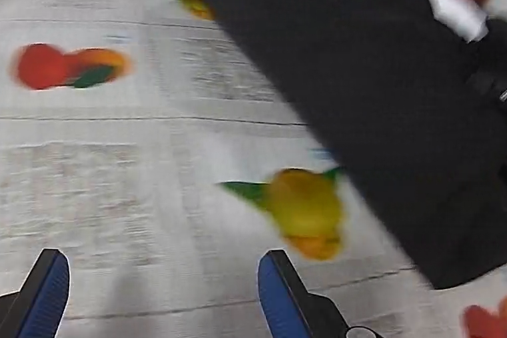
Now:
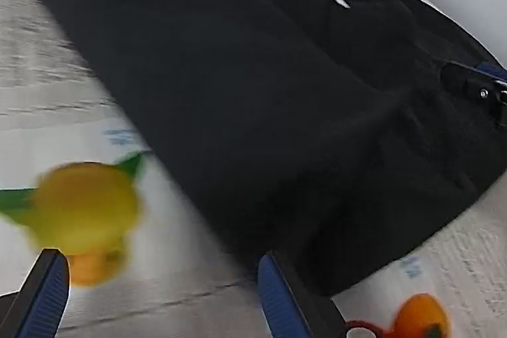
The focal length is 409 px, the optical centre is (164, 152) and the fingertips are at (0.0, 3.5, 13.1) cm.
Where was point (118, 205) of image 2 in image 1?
[327, 204]
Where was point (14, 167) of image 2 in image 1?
[248, 165]
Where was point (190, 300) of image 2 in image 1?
[385, 276]
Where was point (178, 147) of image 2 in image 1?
[363, 164]
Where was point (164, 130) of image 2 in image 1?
[352, 150]
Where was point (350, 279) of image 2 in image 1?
[477, 272]
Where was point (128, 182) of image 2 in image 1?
[331, 188]
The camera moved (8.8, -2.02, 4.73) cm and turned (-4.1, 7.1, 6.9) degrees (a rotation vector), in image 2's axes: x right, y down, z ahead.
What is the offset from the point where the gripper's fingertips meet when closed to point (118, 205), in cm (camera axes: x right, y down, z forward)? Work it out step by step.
In image 1: (327, 204)
Lens distortion: too large to triangulate
Depth ≈ 18.0 cm
Right of the camera = (x - centre x) · depth / focal length = (118 - 164) · 18.0 / 409 = -2.0 cm
Down from the camera = (y - centre y) · depth / focal length = (205 - 152) · 18.0 / 409 = 2.3 cm
From the fingertips = (right, down, depth) - fingertips = (-2.0, 2.3, 18.0) - (0.0, 3.5, 13.1) = (-2.0, -1.2, 4.9) cm
Between the fingers? no
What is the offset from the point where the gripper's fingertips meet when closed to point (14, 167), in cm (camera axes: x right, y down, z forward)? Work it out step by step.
In image 1: (248, 165)
Lens distortion: small
Without the rotation = (248, 165) rotated by (4.1, -7.1, -6.9) degrees = (196, 129)
Disparity in x = 196 - 14 = 182 px
Pixels from centre = 196 - 164 = 32 px
Depth = (focal length · move right - pixels from centre · move ahead) / disparity = (409 · 8.8 - 32 · 4.73) / 182 = (3599.2 - 151.36) / 182 = 3447.84 / 182 = 18.9 cm
Right of the camera ≈ -7.3 cm
Down from the camera ≈ 0.7 cm
From the fingertips = (right, down, depth) - fingertips = (-7.3, 0.7, 18.9) - (0.0, 3.5, 13.1) = (-7.3, -2.8, 5.8) cm
Between the fingers? no
